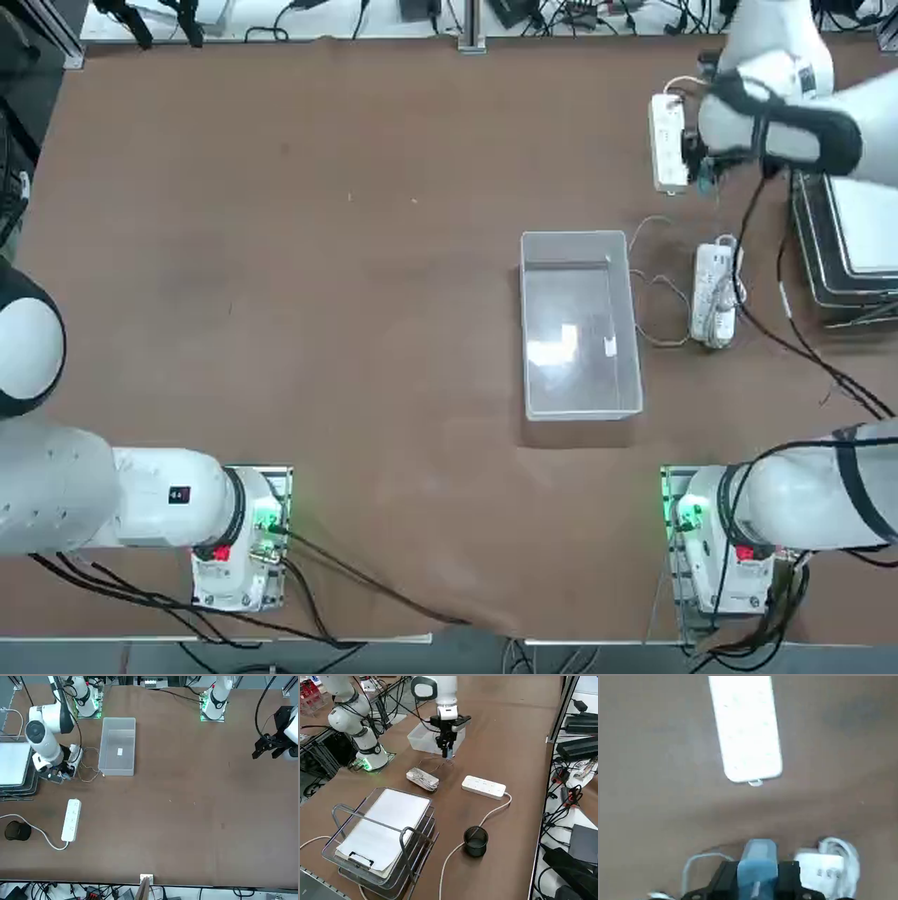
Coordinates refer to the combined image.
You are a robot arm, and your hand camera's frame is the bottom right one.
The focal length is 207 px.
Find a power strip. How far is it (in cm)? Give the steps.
Position in the image: (744, 727)
Edge pixels: (717, 733), (777, 724)
Size in the image = sqrt((777 - 717)^2 + (733 - 724)^2) = 61 px
True size ≈ 8.3 cm
Distance = focal length * true size / size in the image = 207 * 8.3 / 61 = 28.2 cm
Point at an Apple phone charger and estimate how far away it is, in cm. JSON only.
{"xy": [756, 861], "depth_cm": 12.6}
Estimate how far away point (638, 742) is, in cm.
27.9
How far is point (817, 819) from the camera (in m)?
0.341
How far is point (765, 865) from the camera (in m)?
0.126
